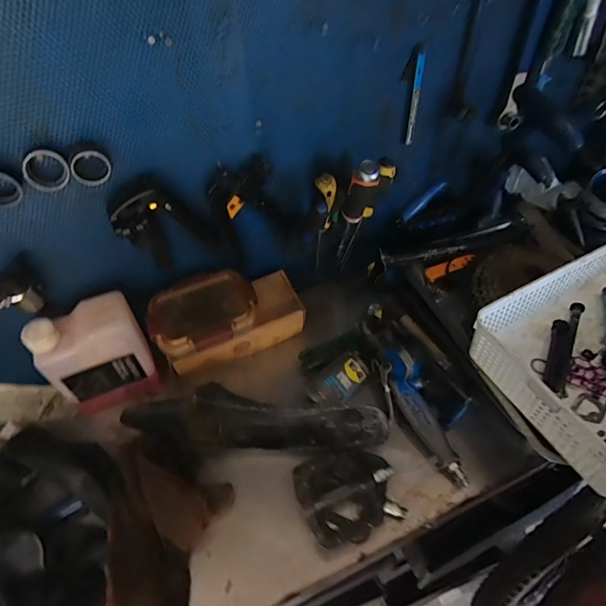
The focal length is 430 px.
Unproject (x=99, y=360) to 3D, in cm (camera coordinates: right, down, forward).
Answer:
(-26.6, 7.5, 56.1)

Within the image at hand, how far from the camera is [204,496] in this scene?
53.1 centimetres

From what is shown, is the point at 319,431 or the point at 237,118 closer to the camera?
the point at 237,118

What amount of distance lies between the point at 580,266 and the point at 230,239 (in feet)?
1.587

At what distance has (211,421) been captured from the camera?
24.08 inches

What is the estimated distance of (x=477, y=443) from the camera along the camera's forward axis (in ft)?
2.017

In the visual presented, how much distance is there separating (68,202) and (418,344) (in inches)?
20.61

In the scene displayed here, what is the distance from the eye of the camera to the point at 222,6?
1.363 feet

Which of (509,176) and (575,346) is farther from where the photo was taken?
(509,176)

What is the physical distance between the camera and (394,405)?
2.070ft

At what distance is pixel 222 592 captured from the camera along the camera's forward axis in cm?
49.6

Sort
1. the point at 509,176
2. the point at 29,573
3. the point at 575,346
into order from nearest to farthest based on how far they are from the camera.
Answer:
the point at 29,573, the point at 575,346, the point at 509,176

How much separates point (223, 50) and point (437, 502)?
23.20 inches

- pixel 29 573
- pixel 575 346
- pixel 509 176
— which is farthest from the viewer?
pixel 509 176

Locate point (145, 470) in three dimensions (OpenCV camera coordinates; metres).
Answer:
(-0.181, 0.192, 0.492)

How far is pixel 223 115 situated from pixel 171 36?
92 mm

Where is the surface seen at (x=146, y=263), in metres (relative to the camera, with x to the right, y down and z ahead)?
(-0.211, -0.053, 0.581)

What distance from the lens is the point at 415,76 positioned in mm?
565

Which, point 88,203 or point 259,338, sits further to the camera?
point 259,338

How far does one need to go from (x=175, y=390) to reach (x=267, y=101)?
1.421ft

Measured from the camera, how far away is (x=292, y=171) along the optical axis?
0.571 metres

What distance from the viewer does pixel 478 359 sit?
1.870ft

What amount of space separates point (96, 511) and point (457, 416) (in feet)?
1.621
